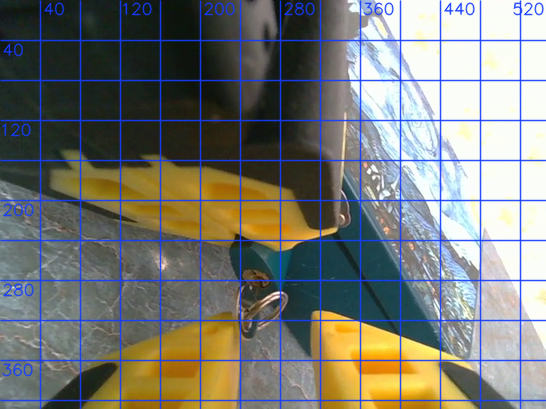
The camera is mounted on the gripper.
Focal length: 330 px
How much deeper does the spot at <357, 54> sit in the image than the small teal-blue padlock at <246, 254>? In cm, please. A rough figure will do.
around 7 centimeters

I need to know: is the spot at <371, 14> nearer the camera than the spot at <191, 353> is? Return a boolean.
false

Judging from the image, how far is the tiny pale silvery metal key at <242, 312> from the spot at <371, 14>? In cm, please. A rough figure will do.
around 17 centimeters

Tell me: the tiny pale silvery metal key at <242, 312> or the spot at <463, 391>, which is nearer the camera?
the spot at <463, 391>

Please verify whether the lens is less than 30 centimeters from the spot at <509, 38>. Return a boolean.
false

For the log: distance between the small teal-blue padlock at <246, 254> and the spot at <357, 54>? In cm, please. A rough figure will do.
around 11 centimeters

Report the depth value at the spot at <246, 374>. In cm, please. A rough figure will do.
around 15 centimeters

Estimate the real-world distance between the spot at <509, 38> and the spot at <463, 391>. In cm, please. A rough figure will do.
around 50 centimeters

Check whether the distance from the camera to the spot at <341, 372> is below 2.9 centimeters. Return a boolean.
false

